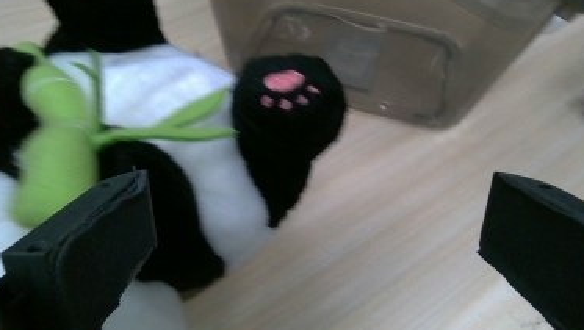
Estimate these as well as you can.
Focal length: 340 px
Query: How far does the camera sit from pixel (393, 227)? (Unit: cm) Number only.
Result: 22.5
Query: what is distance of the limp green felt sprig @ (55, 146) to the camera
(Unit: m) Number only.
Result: 0.106
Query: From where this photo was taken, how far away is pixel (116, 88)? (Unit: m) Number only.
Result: 0.142
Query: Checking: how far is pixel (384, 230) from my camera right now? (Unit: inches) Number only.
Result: 8.8
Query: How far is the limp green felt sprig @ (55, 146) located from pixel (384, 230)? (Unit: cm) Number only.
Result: 18.6
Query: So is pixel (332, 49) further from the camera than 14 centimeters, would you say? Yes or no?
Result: yes
